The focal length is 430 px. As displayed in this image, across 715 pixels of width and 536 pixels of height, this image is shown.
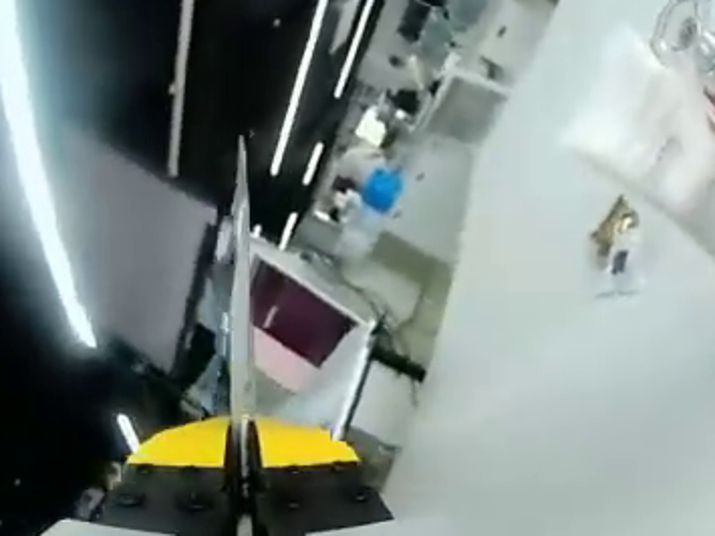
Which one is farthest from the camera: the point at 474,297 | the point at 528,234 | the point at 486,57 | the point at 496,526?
the point at 486,57

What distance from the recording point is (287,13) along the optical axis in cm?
373.7

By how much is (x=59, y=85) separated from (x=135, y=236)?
2.141m

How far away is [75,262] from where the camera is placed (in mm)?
850

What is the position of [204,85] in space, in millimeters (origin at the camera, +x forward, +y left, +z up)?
(3412, 1322, 1652)

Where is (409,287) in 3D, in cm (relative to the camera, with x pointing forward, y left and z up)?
(383.0, -47.5, -17.3)

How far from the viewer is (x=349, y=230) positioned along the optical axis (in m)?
3.749

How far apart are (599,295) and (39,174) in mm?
2424

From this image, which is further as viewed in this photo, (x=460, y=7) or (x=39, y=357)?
(x=460, y=7)

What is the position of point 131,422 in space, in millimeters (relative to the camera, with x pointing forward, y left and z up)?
(3659, 2159, -1617)

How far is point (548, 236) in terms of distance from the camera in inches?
21.84

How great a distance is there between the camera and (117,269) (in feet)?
2.587

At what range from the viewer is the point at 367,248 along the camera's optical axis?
3.660 m

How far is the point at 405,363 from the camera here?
93.2 cm

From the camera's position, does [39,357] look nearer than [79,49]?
No

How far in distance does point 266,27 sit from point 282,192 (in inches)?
86.58

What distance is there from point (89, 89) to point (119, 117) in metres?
0.399

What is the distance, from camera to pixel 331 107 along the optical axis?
504.3 centimetres

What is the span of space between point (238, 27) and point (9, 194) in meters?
2.521

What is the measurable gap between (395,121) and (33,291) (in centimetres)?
399.4

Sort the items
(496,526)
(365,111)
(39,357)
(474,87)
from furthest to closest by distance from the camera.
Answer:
(365,111) > (39,357) > (474,87) > (496,526)

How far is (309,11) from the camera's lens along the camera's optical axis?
394.5 cm

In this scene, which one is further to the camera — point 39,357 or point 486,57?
point 39,357
